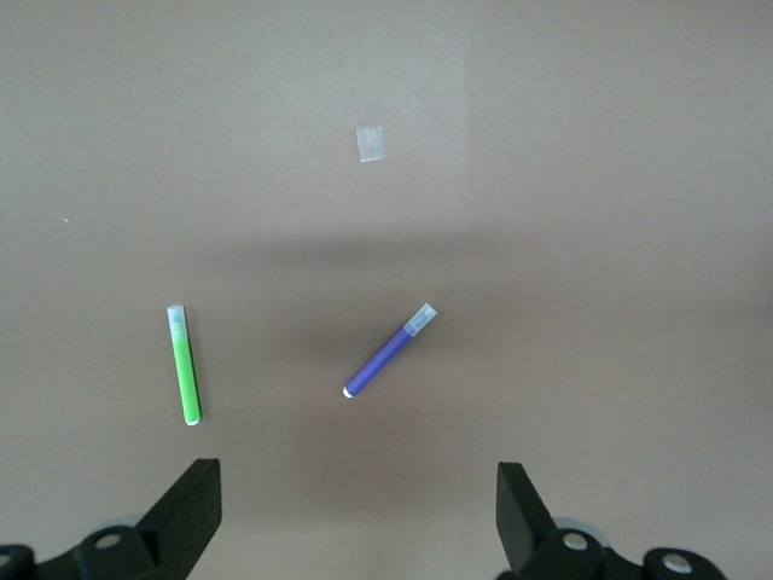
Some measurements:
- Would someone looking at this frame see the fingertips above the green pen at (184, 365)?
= no
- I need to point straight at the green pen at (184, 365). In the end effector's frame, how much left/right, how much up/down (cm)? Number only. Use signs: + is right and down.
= (-20.5, 3.9)
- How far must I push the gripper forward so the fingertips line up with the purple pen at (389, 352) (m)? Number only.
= 0.323
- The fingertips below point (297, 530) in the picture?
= no
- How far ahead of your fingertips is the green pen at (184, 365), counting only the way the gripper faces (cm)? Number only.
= 32.0
